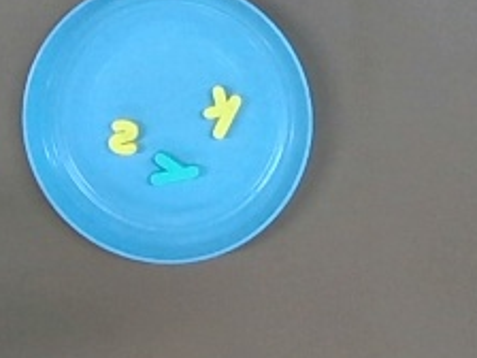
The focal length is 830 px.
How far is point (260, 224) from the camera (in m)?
0.570
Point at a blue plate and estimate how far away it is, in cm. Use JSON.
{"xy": [169, 105], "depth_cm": 57.8}
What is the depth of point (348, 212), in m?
0.593
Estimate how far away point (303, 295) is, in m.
0.601
